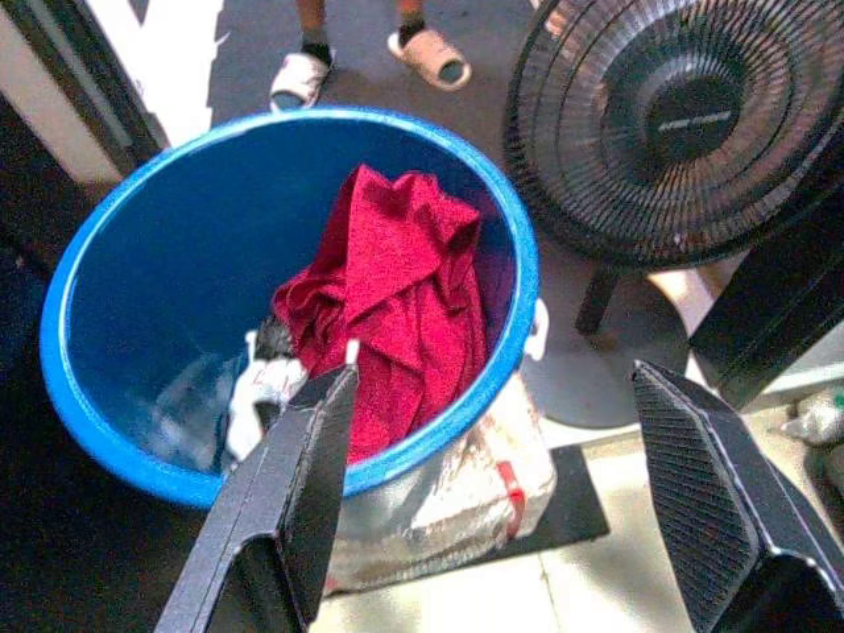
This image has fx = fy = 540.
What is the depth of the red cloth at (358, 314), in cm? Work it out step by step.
True size ≈ 15.8 cm
Opposite edges: (296, 345), (472, 259)
Apparent size = √((472 − 296)² + (345 − 259)²) = 196 px
Distance from the camera = focal length × true size ÷ apparent size = 540 × 15.8 ÷ 196 = 43.5 cm
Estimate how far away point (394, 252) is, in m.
0.41
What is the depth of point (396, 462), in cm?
26.7
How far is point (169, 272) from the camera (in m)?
0.45
